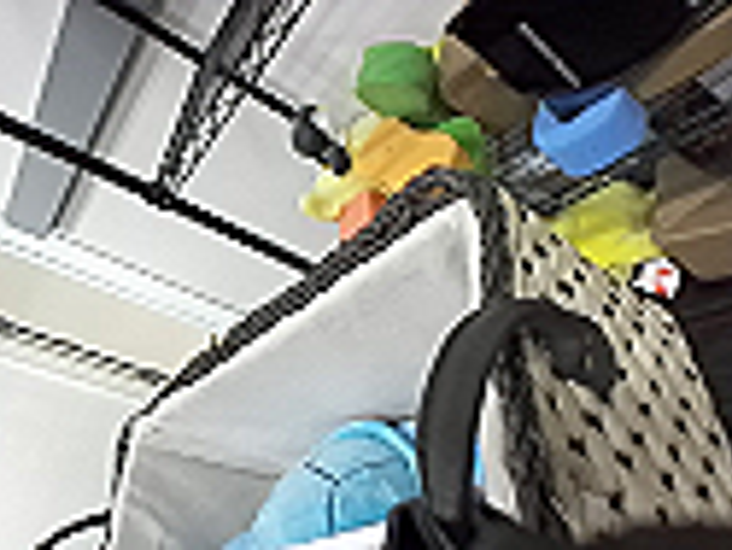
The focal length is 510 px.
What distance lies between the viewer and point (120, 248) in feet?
5.342

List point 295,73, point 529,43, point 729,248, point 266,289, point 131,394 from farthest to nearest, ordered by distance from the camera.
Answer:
point 131,394, point 266,289, point 295,73, point 729,248, point 529,43

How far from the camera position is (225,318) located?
194.5cm

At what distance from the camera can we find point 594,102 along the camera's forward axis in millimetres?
627

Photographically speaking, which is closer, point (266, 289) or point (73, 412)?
point (266, 289)

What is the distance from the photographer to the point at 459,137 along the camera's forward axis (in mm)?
822

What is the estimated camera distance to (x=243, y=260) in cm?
167.4

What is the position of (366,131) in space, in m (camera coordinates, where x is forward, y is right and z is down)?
(0.956, -0.001, -0.267)

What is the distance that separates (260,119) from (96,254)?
864 mm

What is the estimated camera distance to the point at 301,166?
4.162 feet

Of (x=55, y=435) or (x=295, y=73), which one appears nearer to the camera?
(x=295, y=73)

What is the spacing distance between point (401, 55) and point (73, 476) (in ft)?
9.171

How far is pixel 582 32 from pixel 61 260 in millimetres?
1652

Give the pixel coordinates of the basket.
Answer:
(307, 365)

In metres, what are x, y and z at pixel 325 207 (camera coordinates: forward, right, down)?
(1.033, -0.083, -0.136)

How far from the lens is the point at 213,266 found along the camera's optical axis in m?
1.704

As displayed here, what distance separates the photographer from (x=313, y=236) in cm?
146.9

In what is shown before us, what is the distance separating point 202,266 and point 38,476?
5.516 feet
